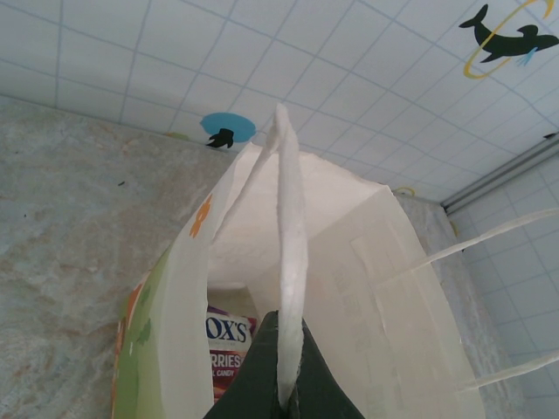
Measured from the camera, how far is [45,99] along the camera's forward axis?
44.2 centimetres

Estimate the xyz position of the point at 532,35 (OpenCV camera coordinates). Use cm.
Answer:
(35.8, -24.8, 47.8)

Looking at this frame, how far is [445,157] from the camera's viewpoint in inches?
28.03

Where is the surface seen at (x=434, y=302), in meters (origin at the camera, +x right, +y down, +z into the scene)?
(0.099, 0.058, 0.216)

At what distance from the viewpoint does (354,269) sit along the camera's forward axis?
0.265m

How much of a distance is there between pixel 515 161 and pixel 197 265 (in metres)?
0.843

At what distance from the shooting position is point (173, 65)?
1.421 feet

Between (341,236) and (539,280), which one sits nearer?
(341,236)

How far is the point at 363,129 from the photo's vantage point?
0.598 meters

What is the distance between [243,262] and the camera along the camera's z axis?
333 millimetres

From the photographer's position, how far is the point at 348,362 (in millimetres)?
266

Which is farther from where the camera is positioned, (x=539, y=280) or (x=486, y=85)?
(x=539, y=280)

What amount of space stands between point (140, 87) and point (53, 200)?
0.183 meters

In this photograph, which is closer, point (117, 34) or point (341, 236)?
point (341, 236)

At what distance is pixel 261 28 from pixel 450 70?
0.974 feet

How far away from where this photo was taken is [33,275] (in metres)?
0.331

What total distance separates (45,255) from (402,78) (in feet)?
1.688

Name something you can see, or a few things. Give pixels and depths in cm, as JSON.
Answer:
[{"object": "paper bag", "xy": [367, 287], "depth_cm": 25.6}, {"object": "packet", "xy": [229, 345], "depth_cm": 31.9}]
